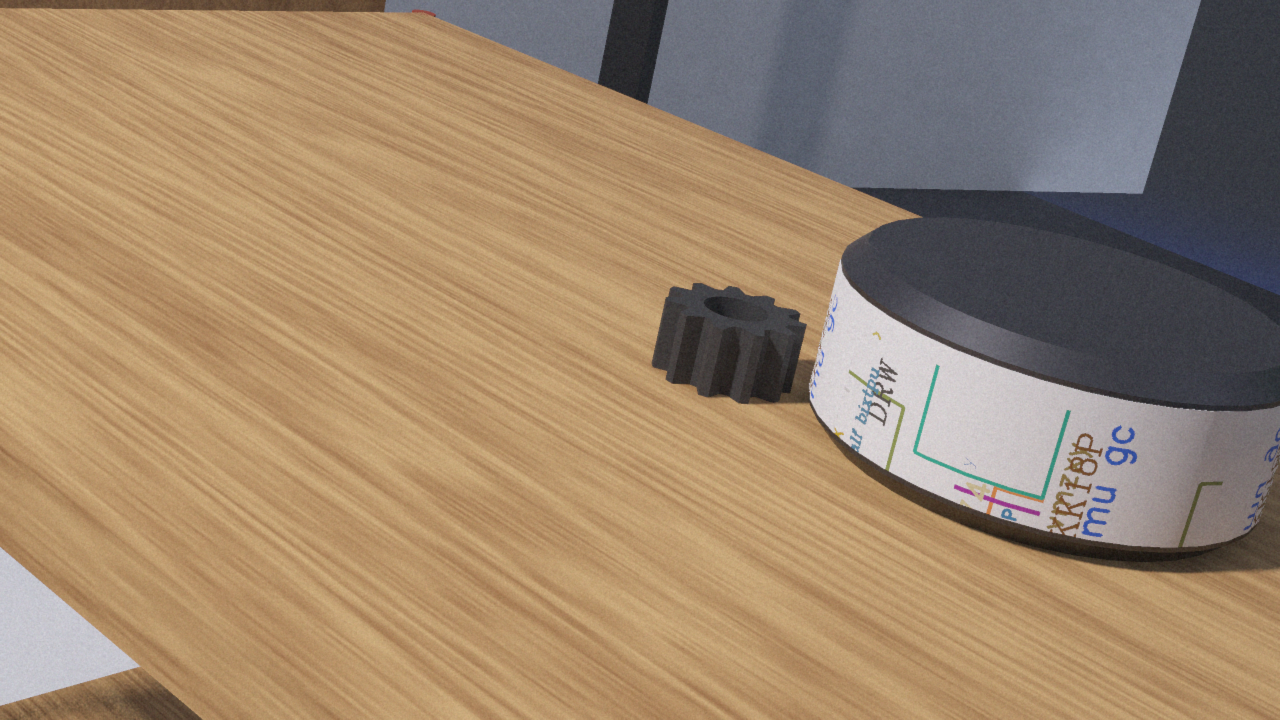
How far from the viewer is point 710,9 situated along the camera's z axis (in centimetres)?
475.8

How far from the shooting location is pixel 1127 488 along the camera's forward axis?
309mm

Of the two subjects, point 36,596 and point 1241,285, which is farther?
point 1241,285

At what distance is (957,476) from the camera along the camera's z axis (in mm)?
314

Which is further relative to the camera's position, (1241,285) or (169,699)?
(1241,285)

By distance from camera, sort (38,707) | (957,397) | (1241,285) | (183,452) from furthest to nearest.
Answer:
1. (1241,285)
2. (38,707)
3. (957,397)
4. (183,452)

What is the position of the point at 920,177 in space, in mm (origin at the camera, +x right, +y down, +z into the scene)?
(801, -521, 5393)

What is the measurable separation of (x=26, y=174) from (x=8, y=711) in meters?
0.281

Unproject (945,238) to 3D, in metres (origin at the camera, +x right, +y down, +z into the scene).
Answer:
(0.058, -0.023, 0.356)

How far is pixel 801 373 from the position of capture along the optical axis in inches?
14.77

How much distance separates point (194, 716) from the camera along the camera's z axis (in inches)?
25.02

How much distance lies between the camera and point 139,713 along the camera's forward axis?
631mm

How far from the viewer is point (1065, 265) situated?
0.355 m

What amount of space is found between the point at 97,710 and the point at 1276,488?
16.15 inches

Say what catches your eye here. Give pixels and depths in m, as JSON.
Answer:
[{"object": "can", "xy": [1050, 389], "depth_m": 0.304}]

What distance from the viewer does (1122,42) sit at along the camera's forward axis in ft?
18.456

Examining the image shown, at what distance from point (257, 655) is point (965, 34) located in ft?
17.075

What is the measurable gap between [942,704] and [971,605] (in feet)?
0.112
